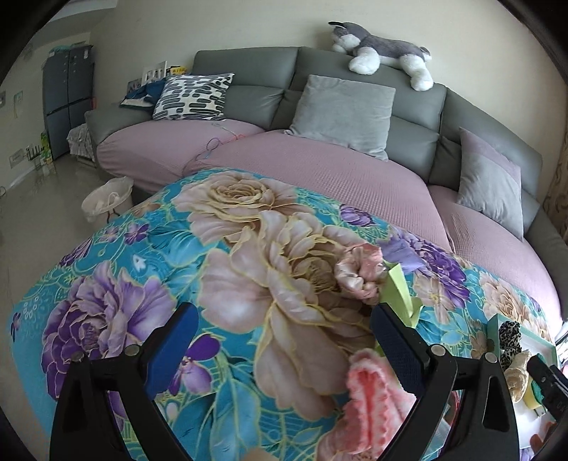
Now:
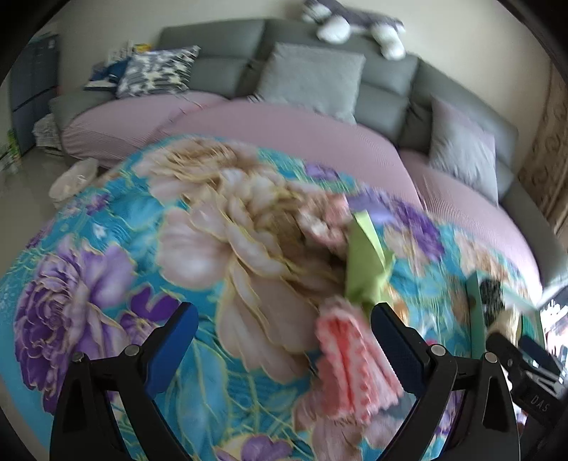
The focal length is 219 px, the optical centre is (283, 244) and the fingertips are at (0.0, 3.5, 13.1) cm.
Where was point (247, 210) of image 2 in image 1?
[285, 255]
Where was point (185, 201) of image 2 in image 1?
[225, 243]
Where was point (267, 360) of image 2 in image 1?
[298, 401]
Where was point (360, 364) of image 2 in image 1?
[382, 410]
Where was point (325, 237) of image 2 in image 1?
[359, 288]
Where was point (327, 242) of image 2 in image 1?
[361, 293]
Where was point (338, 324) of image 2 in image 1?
[366, 374]
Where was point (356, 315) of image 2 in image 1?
[382, 365]
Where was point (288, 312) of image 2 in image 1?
[320, 358]
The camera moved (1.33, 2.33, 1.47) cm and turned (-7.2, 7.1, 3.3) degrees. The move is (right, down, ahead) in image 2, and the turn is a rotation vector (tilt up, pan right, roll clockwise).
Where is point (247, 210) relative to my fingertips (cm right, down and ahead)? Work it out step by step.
Match in image 1: (285, 255)
Lens distortion: too large to triangulate
Depth by eye ~ 27.0 cm
Right of the camera = (x - centre x) * depth / focal length = (247 - 283) * 27.0 / 219 = -4.4 cm
Down from the camera = (y - centre y) * depth / focal length = (210 - 244) * 27.0 / 219 = -4.2 cm
Offset = (right, down, depth) - fingertips = (-4.4, -4.2, 27.0) - (0.0, 3.5, 13.1) = (-4.4, -7.7, 13.9) cm
Would the fingertips close on that exact spot? no
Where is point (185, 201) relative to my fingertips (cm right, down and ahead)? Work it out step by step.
Match in image 1: (225, 243)
Lens distortion: too large to triangulate
Depth by eye ~ 25.3 cm
Right of the camera ~ -12.3 cm
Down from the camera ~ -5.4 cm
Offset = (right, down, depth) - fingertips = (-12.3, -5.4, 25.3) - (0.0, 3.5, 13.1) = (-12.3, -8.9, 12.2) cm
Would the fingertips close on that exact spot? no
